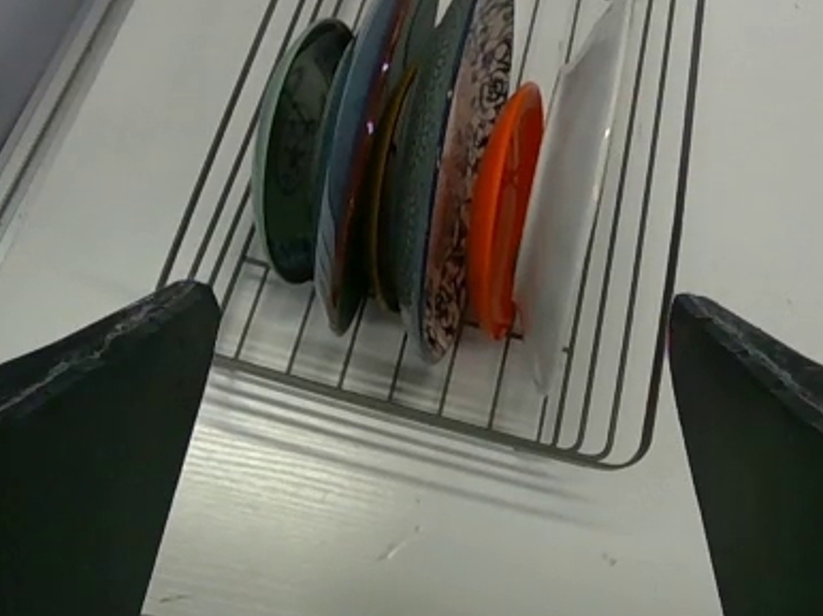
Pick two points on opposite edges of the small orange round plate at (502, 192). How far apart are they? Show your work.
Real size ≈ 12.9 cm
Opposite edges: (481, 327), (520, 87)
Size in pixels = √((520 - 481)² + (327 - 87)²) = 243 px
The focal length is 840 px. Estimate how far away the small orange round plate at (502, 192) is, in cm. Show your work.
Distance from the camera = focal length · real size / size in pixels = 840 · 12.9 / 243 = 44.6 cm
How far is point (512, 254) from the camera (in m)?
0.451
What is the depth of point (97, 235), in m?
0.504
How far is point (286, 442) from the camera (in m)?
0.481
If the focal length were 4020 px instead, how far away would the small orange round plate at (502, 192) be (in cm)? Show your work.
Distance from the camera = focal length · real size / size in pixels = 4020 · 12.9 / 243 = 213.4 cm
